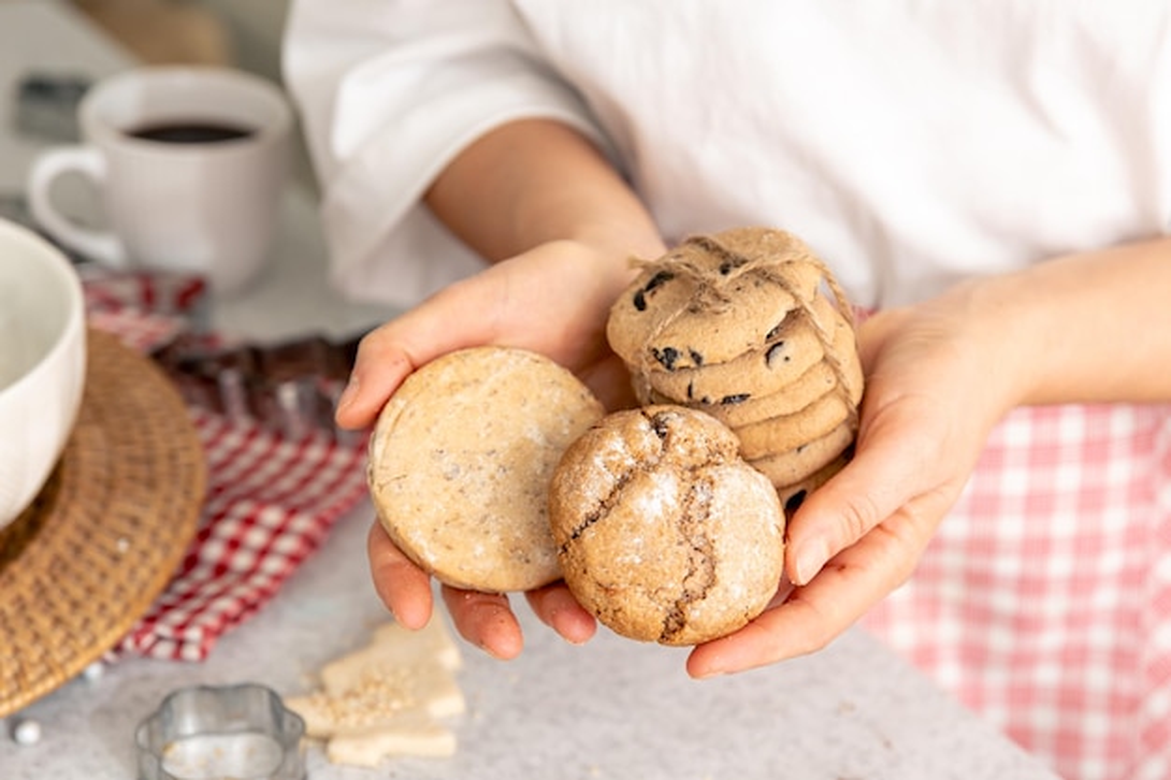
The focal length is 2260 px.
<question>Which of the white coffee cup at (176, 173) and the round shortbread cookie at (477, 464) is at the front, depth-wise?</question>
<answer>Between the white coffee cup at (176, 173) and the round shortbread cookie at (477, 464), the one more in the foreground is the round shortbread cookie.</answer>
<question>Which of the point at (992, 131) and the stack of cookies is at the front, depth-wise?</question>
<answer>Between the point at (992, 131) and the stack of cookies, the one more in the foreground is the stack of cookies.</answer>
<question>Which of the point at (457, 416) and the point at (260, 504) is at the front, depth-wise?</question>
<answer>Between the point at (457, 416) and the point at (260, 504), the one more in the foreground is the point at (457, 416).</answer>
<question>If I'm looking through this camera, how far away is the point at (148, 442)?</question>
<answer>The point at (148, 442) appears at a camera distance of 0.816 meters.</answer>
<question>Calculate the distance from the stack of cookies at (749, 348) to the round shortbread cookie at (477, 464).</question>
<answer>Between the stack of cookies at (749, 348) and the round shortbread cookie at (477, 464), the distance is 0.093 meters.</answer>
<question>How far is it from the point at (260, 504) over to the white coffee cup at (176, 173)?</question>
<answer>The straight-line distance between the point at (260, 504) and the white coffee cup at (176, 173) is 0.194 meters.</answer>
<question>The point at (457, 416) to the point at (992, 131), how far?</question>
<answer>Measured in 3D, the distance from the point at (457, 416) to the point at (992, 131) is 0.232 meters.</answer>
